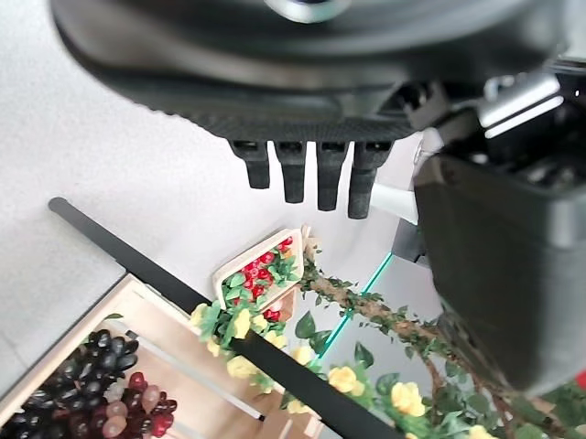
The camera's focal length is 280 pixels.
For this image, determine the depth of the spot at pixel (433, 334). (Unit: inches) 39.1 in
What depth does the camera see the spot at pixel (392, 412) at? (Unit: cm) 25.0 cm
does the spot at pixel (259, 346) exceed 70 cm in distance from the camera No
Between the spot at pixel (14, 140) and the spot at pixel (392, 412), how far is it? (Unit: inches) 27.7 in
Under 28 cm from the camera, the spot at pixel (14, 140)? No
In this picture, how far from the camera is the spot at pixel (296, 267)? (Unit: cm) 114.9 cm
